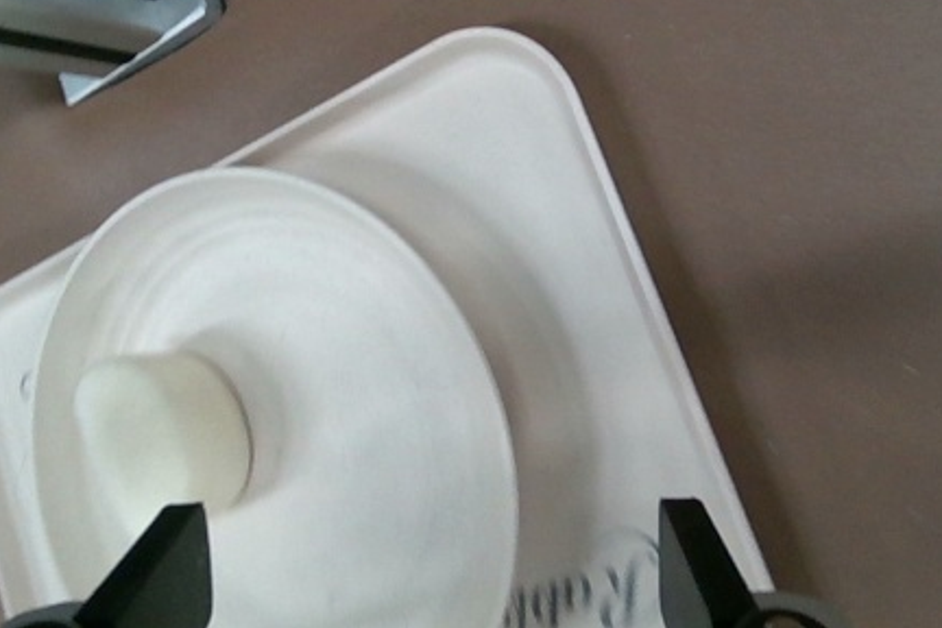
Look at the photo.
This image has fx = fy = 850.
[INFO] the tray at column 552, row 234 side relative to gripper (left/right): right
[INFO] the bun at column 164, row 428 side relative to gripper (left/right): left
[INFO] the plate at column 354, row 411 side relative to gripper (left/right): left
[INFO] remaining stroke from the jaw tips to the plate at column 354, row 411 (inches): 4.9
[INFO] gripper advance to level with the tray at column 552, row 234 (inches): 3.9
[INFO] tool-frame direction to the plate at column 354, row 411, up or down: down
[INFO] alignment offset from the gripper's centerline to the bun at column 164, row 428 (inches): left by 4.0, down by 1.2
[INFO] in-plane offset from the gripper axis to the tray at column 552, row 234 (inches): right by 1.2, up by 1.7
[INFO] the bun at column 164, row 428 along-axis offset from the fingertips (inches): 5.1
